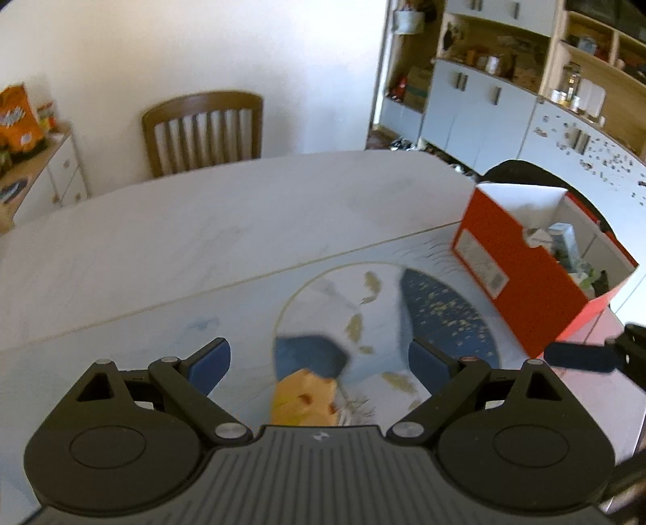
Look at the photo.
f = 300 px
Which is nearer to the camera, would you say: pixel <337, 69> or pixel <407, 48>?

pixel <337, 69>

Report the depth value at pixel <418, 112>.

approximately 244 cm

Give the depth of pixel <500, 215> relative to the camera.

approximately 32 cm

